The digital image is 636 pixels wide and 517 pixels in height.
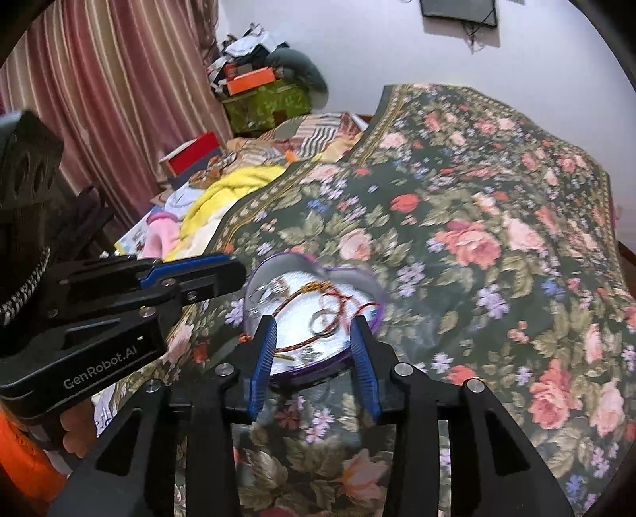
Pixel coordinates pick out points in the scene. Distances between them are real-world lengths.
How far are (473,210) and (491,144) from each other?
37.9cm

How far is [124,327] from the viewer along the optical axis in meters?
0.063

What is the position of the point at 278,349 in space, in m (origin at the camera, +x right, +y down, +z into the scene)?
(-0.020, 0.056, 0.152)

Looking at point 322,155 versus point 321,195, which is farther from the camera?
point 322,155

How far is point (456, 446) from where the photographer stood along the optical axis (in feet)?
0.158

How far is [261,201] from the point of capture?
1.023ft

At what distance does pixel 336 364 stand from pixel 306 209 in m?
0.177

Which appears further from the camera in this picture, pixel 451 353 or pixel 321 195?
pixel 321 195

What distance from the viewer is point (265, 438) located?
132 millimetres

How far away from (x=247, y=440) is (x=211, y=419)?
11.1cm

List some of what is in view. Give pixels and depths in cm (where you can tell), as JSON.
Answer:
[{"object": "gold-brown cord", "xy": [314, 285]}, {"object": "box", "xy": [302, 374], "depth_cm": 13.9}, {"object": "metal ring", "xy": [322, 320]}, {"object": "striped curtain", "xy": [119, 99]}]

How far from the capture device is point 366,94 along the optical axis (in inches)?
49.58

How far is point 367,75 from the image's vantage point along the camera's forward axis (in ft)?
3.759

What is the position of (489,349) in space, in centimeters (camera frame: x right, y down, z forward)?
(13.3, 6.4, 13.8)

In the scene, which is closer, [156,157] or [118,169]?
[118,169]

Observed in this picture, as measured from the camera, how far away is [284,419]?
14.4 centimetres

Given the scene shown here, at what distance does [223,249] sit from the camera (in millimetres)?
274

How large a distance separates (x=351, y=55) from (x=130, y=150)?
149.3 cm
